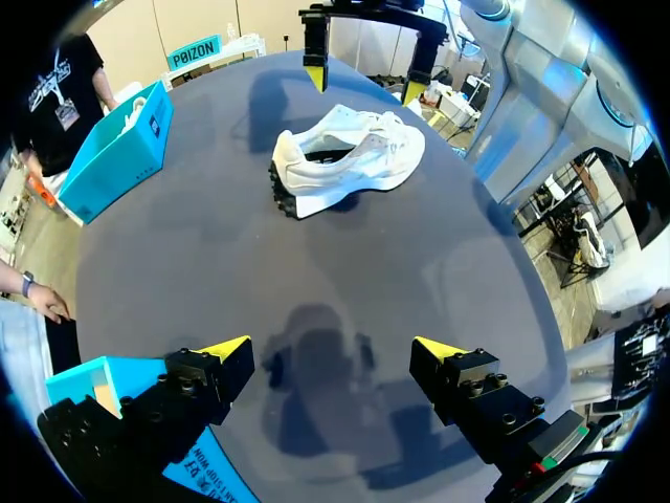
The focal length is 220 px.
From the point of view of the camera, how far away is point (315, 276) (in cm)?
29.4

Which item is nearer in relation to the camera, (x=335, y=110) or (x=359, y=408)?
(x=359, y=408)

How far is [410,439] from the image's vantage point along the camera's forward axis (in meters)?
0.210

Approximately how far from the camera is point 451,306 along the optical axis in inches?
11.25

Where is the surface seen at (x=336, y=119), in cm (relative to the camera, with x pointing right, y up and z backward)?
(0.5, 20.0, -28.1)

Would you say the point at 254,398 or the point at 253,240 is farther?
the point at 253,240

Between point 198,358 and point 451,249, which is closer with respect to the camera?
point 198,358

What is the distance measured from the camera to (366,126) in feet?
0.985

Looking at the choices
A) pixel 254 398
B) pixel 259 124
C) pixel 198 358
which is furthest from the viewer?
pixel 259 124

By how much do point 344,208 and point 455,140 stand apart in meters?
2.040

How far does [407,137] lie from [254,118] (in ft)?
1.152

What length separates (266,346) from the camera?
0.254 metres

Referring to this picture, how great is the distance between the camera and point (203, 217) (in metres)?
0.319

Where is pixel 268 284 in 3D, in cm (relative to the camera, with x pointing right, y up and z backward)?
(-8.6, -3.7, -28.5)

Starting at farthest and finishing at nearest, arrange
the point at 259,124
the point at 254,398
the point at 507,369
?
1. the point at 259,124
2. the point at 507,369
3. the point at 254,398

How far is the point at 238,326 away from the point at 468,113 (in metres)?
2.496

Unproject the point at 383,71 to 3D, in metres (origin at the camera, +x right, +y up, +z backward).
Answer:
(0.579, 2.124, -1.839)

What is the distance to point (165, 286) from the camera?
0.270 meters

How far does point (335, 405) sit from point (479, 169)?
2.671ft

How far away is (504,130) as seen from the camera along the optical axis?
1.466 feet

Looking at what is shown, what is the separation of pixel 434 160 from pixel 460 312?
0.309m

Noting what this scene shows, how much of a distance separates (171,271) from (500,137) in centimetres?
89.9

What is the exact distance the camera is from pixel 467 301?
29.0 cm
